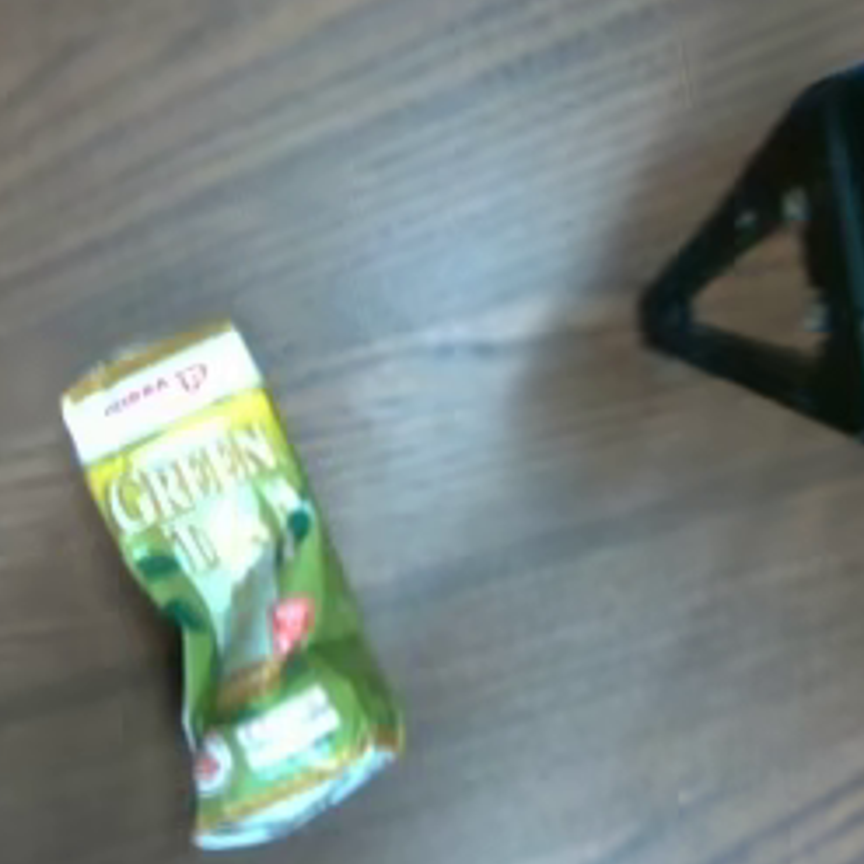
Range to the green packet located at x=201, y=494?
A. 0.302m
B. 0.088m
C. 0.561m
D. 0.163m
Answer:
A.
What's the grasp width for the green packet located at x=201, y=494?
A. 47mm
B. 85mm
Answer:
A.
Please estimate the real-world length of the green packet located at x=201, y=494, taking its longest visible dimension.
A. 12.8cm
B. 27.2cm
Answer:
A.
